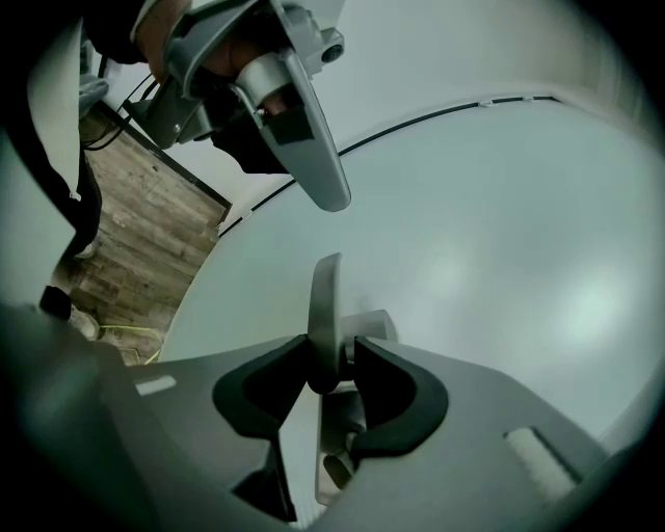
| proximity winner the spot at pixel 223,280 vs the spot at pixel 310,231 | The spot at pixel 310,231 |
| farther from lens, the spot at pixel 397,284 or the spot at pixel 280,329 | The spot at pixel 280,329 |
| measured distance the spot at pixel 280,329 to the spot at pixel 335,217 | 346 mm |
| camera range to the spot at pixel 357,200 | 424 mm |
